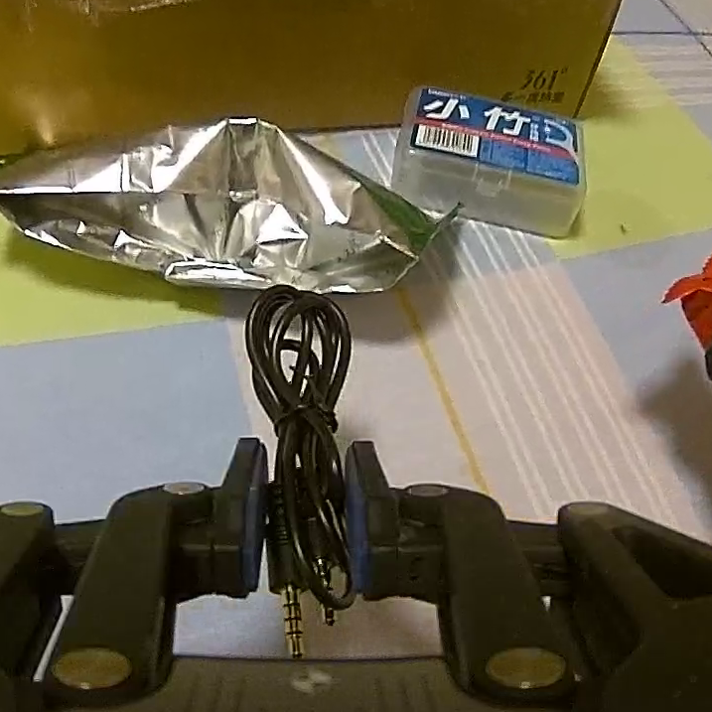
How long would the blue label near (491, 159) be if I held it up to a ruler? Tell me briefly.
Around 0.076 m, longest side.

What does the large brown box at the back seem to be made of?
cardboard

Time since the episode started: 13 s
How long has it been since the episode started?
13 s

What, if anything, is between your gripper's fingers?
a bundled black audio cable

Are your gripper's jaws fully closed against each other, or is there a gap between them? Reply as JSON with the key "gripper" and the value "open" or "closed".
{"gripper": "open"}

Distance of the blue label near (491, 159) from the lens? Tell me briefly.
About 0.310 m from the camera.

